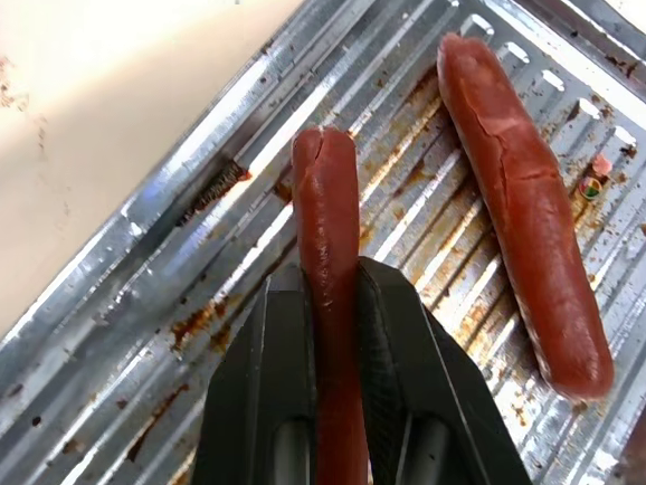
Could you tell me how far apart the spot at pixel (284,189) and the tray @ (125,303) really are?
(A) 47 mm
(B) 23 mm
A

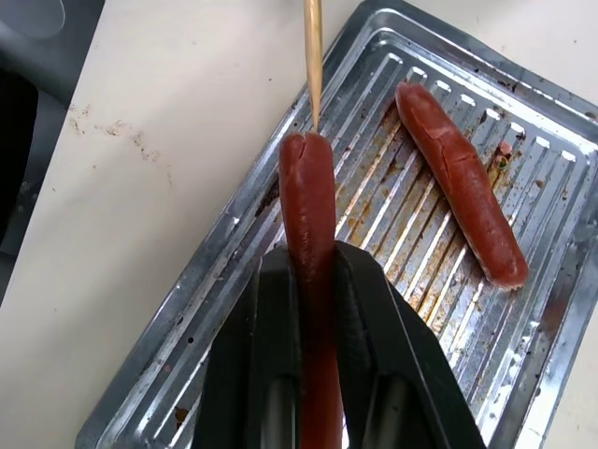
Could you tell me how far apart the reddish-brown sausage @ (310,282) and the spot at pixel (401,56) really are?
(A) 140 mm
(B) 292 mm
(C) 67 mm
A

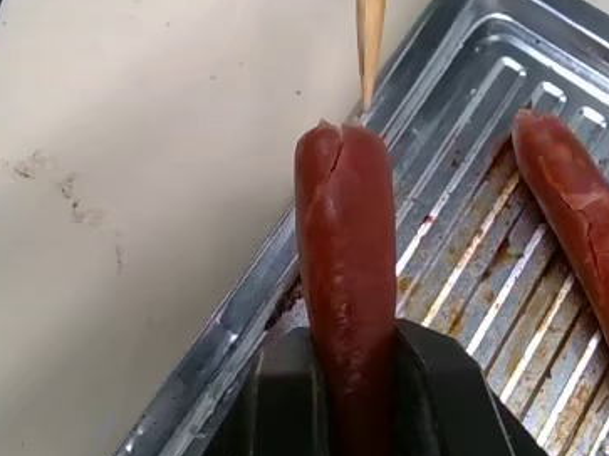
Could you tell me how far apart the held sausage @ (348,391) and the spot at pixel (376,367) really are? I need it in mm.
5 mm

